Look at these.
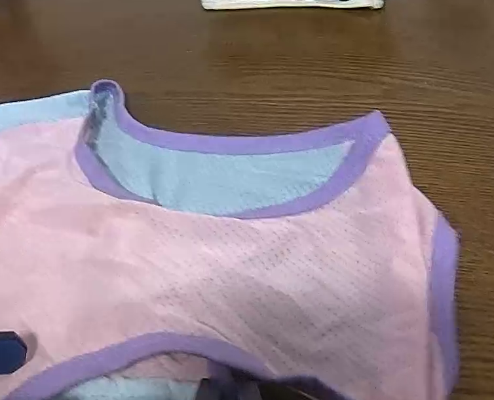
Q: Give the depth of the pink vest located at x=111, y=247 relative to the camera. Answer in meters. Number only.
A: 0.21
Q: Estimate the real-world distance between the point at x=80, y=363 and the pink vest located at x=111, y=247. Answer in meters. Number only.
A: 0.06
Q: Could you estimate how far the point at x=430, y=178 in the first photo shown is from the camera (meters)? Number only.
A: 0.24
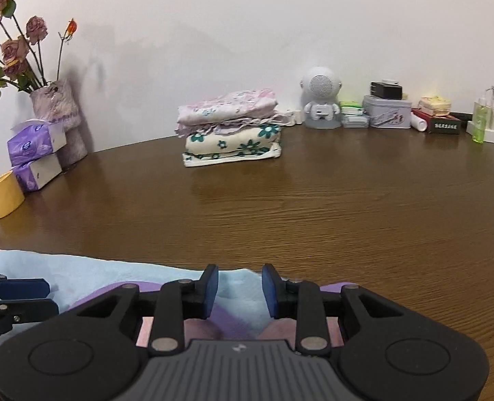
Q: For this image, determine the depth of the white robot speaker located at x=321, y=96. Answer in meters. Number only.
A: 0.49
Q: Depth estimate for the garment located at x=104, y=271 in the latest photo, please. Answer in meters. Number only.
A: 0.21
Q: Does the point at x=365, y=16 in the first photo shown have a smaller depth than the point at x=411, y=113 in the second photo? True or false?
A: true
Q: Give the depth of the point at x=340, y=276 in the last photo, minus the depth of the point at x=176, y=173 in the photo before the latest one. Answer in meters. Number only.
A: -0.06
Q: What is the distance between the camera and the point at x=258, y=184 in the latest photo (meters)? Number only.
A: 0.33
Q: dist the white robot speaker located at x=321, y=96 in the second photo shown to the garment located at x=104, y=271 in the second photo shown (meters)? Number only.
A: 0.49
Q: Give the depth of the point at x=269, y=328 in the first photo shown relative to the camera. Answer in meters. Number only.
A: 0.18
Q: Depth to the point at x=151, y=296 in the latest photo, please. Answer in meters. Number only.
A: 0.09
